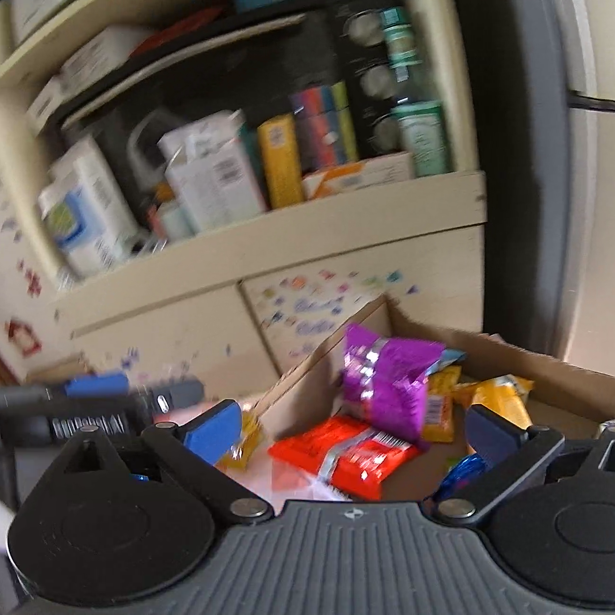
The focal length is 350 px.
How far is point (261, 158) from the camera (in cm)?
31.8
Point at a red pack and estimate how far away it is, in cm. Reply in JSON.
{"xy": [348, 453], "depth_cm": 24.6}
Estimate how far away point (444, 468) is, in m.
0.280
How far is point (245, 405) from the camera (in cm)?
43.1
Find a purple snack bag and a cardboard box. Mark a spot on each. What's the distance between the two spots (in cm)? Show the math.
Purple snack bag: at (385, 370), depth ~ 28.8 cm
Cardboard box: at (572, 400), depth ~ 27.9 cm
Offset in the image plane ~ 18.1 cm
Depth offset = 28.8 - 27.9 = 0.9 cm
Distance = sqrt(offset in the image plane**2 + depth offset**2) = sqrt(18.1**2 + 0.9**2) = 18.1 cm
